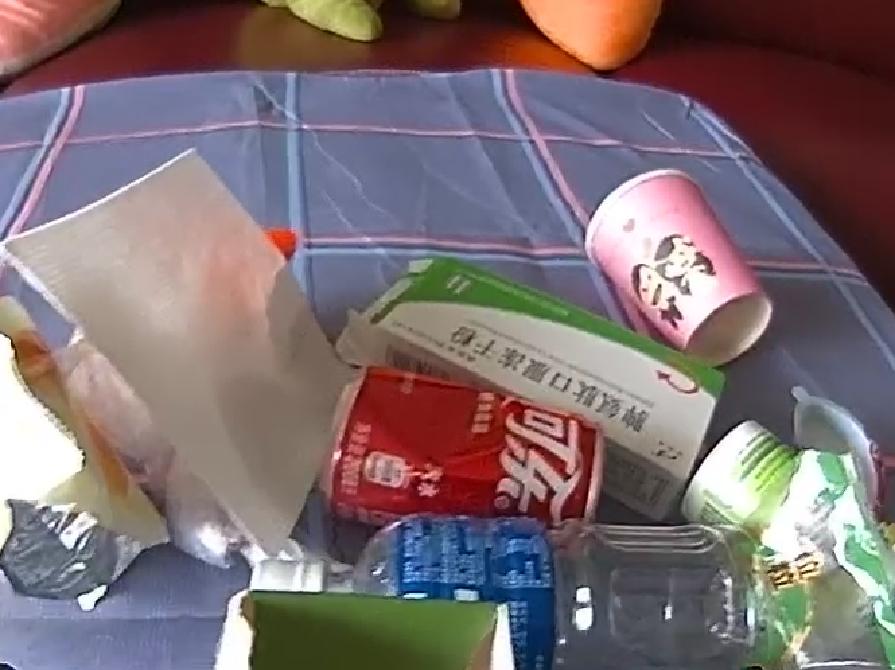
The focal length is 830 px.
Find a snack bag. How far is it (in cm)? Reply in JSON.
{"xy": [3, 437], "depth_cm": 20.5}
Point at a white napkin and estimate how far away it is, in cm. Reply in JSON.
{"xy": [178, 330], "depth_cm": 29.0}
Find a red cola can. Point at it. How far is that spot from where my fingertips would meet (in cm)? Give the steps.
Where the fingertips would meet: at (367, 666), depth ~ 13.1 cm
Red cola can: at (460, 464), depth ~ 27.5 cm
Forward = object depth - fingertip depth = 27.5 - 13.1 = 14.4 cm
Right of the fingertips ~ 3.1 cm
Down from the fingertips ~ -3.0 cm
Total distance = sqrt(forward**2 + right**2 + down**2) = sqrt(14.4**2 + 3.1**2 + (-3.0)**2) = 15.0 cm
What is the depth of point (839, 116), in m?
0.830
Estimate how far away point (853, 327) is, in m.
0.428
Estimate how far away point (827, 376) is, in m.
0.394
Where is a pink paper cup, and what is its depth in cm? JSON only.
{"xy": [676, 269], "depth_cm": 36.7}
